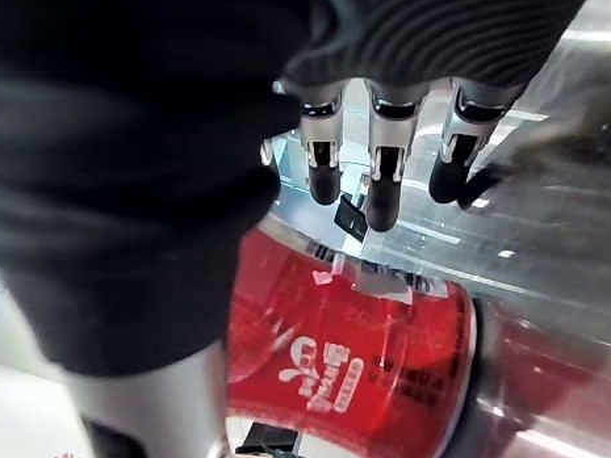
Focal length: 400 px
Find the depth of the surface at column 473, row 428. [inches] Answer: 5 in
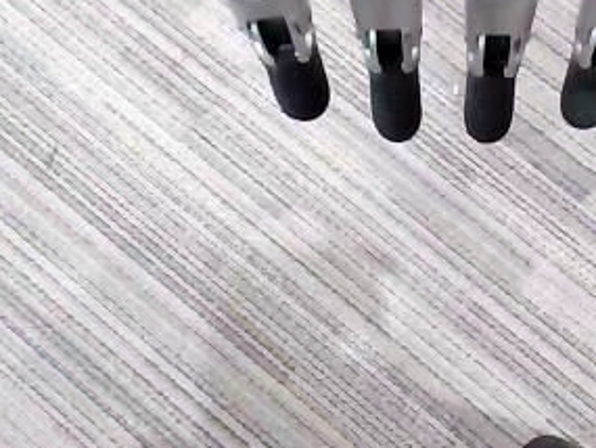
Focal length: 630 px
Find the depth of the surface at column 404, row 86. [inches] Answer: 7 in
